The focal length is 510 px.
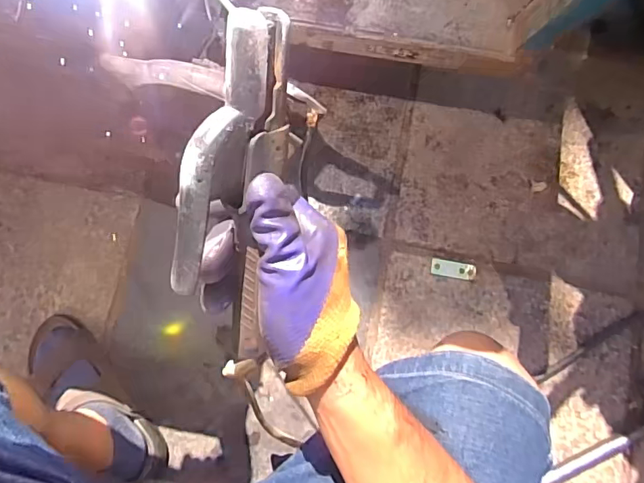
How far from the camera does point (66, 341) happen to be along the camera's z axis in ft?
2.71

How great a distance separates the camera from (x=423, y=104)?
0.87m

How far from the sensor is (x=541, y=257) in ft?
2.77

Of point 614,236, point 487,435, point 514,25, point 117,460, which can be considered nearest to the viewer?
point 487,435

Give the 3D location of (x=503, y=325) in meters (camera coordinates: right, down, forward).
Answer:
(0.286, 0.129, 0.822)

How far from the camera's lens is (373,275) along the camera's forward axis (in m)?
0.83

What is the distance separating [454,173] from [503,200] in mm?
92

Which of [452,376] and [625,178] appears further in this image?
[625,178]

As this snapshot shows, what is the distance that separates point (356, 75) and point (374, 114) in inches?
3.45

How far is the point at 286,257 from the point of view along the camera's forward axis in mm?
301

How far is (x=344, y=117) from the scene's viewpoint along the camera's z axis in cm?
86.5

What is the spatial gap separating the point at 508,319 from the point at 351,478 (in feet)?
1.77

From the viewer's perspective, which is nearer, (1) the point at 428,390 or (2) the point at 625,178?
(1) the point at 428,390

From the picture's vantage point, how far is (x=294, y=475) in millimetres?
483

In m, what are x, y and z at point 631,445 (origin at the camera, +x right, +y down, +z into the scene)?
(0.464, 0.301, 0.800)

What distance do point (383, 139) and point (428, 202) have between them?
0.429 feet

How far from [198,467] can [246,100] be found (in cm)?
69.0

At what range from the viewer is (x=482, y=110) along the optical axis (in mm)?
865

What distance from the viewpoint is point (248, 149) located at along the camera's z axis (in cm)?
28.0

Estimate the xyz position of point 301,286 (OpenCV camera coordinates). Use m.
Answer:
(-0.012, 0.026, 0.305)

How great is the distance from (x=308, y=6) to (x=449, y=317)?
512 millimetres

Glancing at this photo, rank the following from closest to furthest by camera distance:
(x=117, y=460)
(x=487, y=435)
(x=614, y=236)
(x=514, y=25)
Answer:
(x=487, y=435)
(x=514, y=25)
(x=117, y=460)
(x=614, y=236)

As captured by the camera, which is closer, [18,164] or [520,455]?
[520,455]
